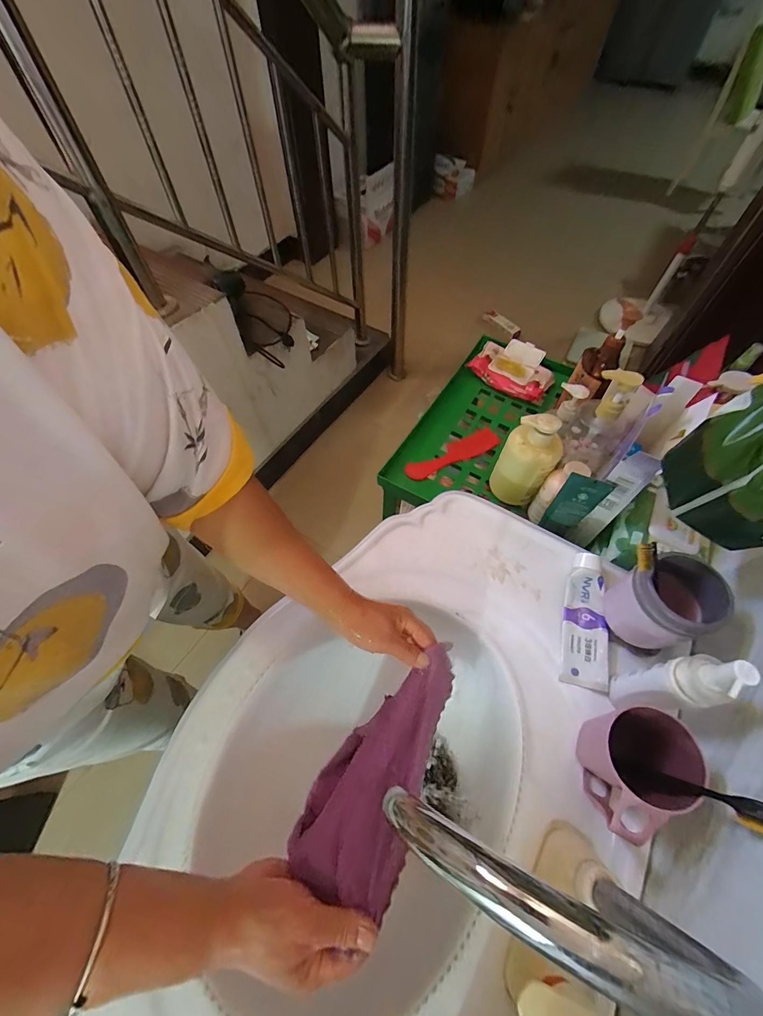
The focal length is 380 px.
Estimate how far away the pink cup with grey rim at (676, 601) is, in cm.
42.2
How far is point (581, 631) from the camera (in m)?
0.464
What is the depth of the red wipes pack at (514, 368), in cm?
85.9
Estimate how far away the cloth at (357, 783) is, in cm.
37.9
